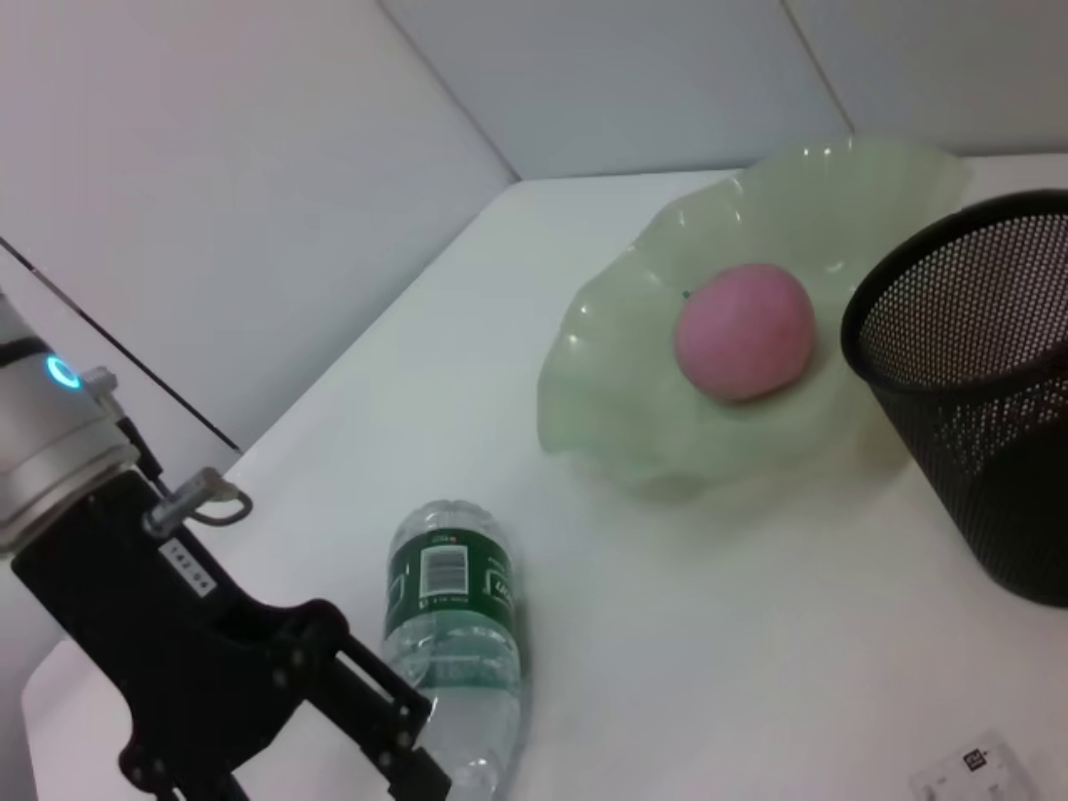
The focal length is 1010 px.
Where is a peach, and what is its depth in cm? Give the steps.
Position in the image: (746, 327)
Endpoints: (674, 355), (813, 312)
Size in the image = √((813 − 674)² + (355 − 312)²) = 145 px
Physical size ≈ 6.6 cm
Distance = focal length × physical size ÷ size in the image = 1010 × 6.6 ÷ 145 = 46.0 cm
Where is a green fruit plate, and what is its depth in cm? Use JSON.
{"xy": [634, 419], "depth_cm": 51.0}
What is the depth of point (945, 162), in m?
0.44
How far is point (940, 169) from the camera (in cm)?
44.6
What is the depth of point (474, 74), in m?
0.84
